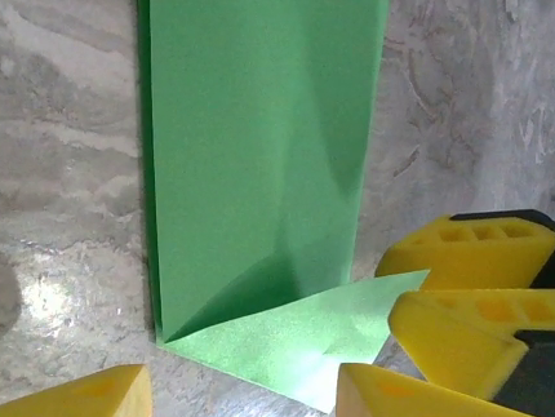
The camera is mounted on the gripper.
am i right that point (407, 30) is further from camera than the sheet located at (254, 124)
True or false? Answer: True
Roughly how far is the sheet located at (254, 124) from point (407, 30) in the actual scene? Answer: Best guess: 8.8 cm.
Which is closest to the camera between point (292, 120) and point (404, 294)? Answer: Should be point (292, 120).
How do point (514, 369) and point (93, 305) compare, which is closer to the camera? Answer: Closer: point (93, 305)
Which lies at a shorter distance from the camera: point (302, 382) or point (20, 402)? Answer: That's point (20, 402).
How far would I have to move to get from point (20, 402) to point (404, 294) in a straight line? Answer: Best guess: 12.4 cm.
